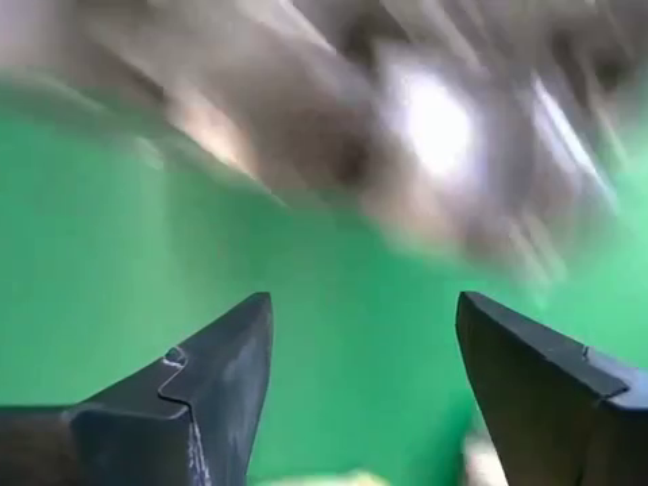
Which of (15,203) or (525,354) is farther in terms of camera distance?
(15,203)

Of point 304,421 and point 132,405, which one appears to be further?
point 304,421

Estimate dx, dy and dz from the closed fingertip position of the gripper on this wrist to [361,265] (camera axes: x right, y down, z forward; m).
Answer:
(0.007, -0.006, 0.133)

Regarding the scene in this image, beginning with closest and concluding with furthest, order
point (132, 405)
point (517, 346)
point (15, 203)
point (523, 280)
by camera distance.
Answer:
point (132, 405)
point (517, 346)
point (15, 203)
point (523, 280)

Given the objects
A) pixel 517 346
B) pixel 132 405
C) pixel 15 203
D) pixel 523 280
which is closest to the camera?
pixel 132 405

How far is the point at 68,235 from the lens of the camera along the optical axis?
0.715 ft

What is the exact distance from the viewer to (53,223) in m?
0.21

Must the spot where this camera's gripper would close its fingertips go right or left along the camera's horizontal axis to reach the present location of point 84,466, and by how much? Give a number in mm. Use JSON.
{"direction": "left", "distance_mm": 33}

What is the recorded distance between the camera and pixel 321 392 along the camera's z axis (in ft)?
0.87

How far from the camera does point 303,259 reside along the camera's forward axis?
9.33 inches

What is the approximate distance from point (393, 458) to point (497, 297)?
0.13 m

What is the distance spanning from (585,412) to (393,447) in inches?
9.89

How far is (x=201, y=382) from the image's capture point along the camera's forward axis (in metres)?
0.06

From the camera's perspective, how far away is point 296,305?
0.806 ft

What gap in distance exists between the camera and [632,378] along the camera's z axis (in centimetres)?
6.3

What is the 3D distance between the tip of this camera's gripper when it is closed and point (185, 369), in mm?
54

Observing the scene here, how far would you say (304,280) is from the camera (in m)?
0.24

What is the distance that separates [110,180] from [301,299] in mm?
114

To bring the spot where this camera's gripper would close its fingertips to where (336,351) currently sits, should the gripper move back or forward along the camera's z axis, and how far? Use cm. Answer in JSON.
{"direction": "forward", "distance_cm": 15.0}

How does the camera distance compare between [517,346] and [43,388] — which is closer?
[517,346]

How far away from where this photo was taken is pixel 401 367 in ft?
0.88

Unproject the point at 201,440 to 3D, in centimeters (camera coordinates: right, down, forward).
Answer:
(-1.7, 2.7, 6.1)

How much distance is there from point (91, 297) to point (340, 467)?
186mm

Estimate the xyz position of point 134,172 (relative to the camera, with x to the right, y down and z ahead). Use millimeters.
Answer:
(-90, -34, 211)

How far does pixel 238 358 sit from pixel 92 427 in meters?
0.04

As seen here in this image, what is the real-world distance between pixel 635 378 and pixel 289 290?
0.19 m

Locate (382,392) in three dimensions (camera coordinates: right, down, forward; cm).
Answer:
(3.7, 9.3, 27.2)
